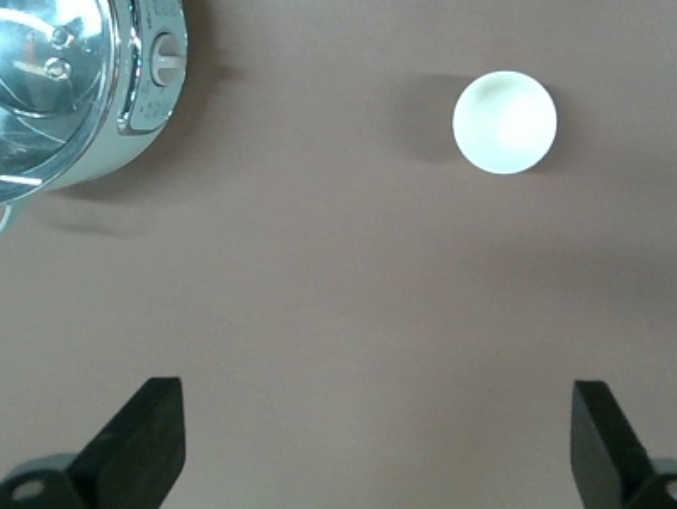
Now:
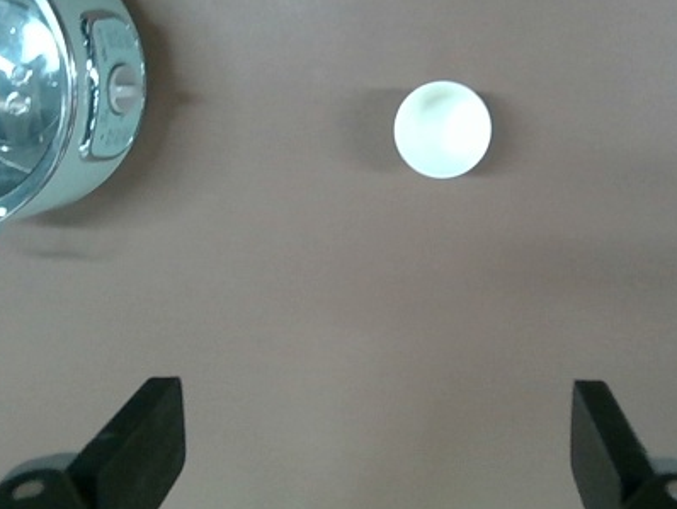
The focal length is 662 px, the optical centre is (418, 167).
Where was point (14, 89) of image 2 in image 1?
[54, 53]
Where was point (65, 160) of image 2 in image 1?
[102, 132]
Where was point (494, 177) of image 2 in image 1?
[554, 176]
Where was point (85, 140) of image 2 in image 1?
[125, 112]
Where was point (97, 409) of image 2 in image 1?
[117, 392]
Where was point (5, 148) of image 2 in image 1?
[37, 116]
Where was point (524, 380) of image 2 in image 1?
[565, 389]
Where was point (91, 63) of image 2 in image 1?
[135, 30]
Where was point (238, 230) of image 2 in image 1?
[275, 215]
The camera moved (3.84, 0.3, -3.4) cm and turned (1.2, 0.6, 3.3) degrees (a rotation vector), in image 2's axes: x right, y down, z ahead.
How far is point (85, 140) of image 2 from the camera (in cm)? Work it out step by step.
Same point in image 1: (125, 112)
Lens distortion: small
Corrected for the turn = (125, 112) rotated by (-1.2, -0.6, -3.3) degrees = (115, 143)
Shift in x = 115 - 85 = 30 px
Pixels from centre = 115 - 418 = -303 px
Depth = (focal length * move right - pixels from centre * move ahead) / shift = (662 * 3.84 - (-303) * (-3.4)) / 30 = (2542.08 - 1030.2) / 30 = 1511.88 / 30 = 50.4 cm
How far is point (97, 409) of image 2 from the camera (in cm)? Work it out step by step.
Same point in image 1: (117, 392)
Lens distortion: small
Corrected for the turn = (117, 392) rotated by (-1.2, -0.6, -3.3) degrees = (120, 426)
Shift in x = 120 - 97 = 23 px
Pixels from centre = 120 - 418 = -298 px
Depth = (focal length * move right - pixels from centre * move ahead) / shift = (662 * 3.84 - (-298) * (-3.4)) / 23 = (2542.08 - 1013.2) / 23 = 1528.88 / 23 = 66.5 cm
